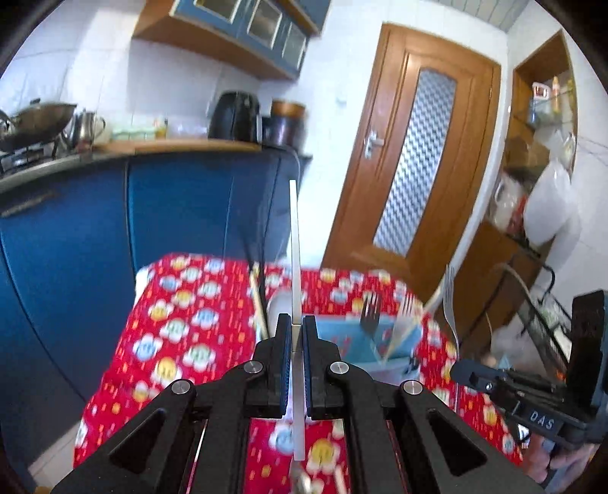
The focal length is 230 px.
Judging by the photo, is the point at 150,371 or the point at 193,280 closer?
the point at 150,371

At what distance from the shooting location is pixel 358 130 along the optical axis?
4.262 feet

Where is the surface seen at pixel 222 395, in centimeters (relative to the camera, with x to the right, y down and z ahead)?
(-2.4, 4.2, 6.2)

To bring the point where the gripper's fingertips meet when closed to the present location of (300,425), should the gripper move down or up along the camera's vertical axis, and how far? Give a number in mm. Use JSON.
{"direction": "down", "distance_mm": 60}

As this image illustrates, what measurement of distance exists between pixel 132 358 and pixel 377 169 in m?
1.505

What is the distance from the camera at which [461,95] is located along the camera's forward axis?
932mm

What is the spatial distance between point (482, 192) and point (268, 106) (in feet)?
5.265

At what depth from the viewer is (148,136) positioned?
775mm

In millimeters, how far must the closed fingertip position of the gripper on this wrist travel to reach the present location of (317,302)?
309

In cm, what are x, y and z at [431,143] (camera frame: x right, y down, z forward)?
(82.7, -73.2, 116.2)

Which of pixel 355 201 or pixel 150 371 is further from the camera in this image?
pixel 355 201

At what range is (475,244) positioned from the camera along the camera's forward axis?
1.109 metres

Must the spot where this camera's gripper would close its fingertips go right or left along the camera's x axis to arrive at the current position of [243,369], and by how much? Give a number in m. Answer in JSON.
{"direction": "left", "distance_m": 0.020}

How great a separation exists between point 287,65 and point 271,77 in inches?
8.00

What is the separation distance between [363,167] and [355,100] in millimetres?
469

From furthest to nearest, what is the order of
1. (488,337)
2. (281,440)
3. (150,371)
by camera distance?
(488,337), (150,371), (281,440)

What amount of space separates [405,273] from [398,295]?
1137 millimetres

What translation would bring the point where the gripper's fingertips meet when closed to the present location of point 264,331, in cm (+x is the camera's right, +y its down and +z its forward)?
(-3.2, 3.2, 7.9)

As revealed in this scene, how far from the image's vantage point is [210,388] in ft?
0.230

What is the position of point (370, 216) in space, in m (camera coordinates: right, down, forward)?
(0.471, -0.293, 1.484)

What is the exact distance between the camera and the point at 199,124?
3.672 feet

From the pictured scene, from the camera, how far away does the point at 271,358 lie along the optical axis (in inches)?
3.42

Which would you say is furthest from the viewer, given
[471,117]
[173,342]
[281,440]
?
[471,117]

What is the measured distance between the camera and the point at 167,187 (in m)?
0.605

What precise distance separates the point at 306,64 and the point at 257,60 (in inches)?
18.81

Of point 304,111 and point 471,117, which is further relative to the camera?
point 304,111

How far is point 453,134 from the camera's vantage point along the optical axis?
1.073 metres
